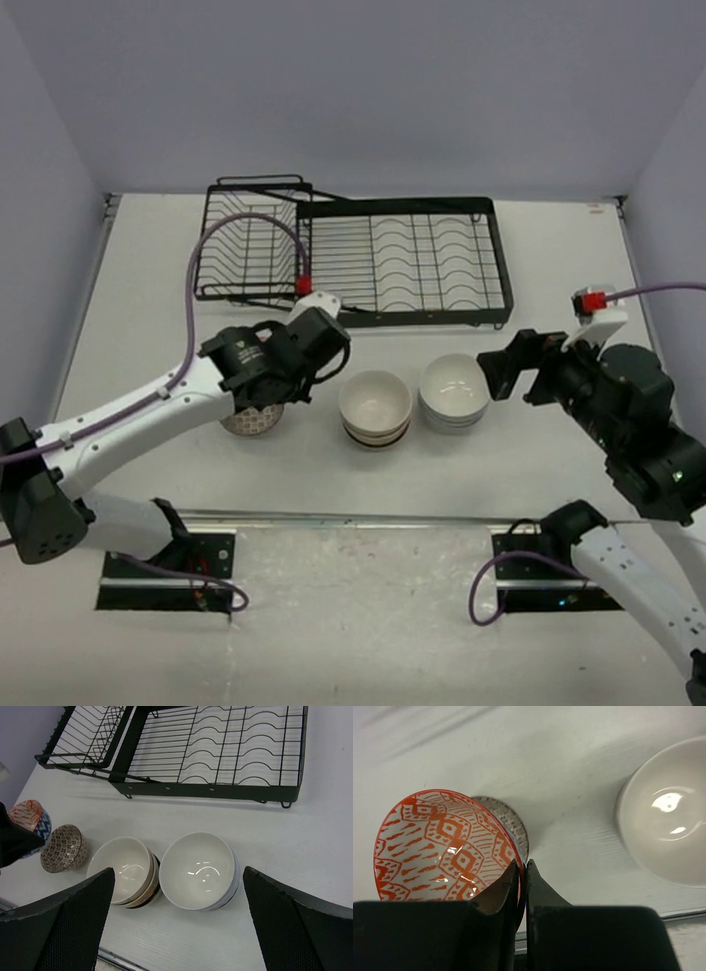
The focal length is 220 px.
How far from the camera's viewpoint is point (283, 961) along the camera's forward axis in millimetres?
92

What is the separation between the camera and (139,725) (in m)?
0.580

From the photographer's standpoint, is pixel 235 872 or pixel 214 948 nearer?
pixel 235 872

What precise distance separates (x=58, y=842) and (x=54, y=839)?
11 millimetres

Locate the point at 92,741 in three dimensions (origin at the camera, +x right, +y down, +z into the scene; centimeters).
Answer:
(-27.4, -31.0, 66.5)

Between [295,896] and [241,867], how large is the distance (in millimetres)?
320

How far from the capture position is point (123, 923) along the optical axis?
0.441 m

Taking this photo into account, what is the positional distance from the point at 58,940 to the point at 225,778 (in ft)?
1.492

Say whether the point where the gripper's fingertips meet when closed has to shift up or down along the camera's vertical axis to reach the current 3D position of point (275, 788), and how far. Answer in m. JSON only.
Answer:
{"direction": "up", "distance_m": 0.109}

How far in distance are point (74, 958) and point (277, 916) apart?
0.091 metres

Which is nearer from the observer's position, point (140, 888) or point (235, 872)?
point (235, 872)

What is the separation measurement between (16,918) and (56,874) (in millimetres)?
552

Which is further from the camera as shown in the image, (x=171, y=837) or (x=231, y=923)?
(x=171, y=837)

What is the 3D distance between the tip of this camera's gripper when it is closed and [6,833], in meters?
0.259

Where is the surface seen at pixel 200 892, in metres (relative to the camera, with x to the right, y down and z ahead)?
(0.035, 0.087, 0.377)

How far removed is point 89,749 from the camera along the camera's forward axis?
2.113 feet

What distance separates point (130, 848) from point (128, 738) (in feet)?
1.040

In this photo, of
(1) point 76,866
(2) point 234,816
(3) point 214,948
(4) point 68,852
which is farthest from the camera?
(4) point 68,852

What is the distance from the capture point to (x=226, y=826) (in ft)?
1.445

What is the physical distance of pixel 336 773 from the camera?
0.405m

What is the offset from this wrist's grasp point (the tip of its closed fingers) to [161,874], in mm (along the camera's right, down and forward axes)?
(-28, 32, 191)

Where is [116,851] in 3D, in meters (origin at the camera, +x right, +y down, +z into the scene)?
(-0.119, 0.017, 0.400)

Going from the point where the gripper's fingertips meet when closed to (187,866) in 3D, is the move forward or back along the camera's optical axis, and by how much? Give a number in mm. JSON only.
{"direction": "forward", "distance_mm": 223}

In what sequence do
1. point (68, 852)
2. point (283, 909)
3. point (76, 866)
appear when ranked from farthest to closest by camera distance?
point (68, 852), point (76, 866), point (283, 909)

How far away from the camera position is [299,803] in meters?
0.408

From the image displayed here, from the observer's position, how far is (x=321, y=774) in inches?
16.28

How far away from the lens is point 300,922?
7.9 cm
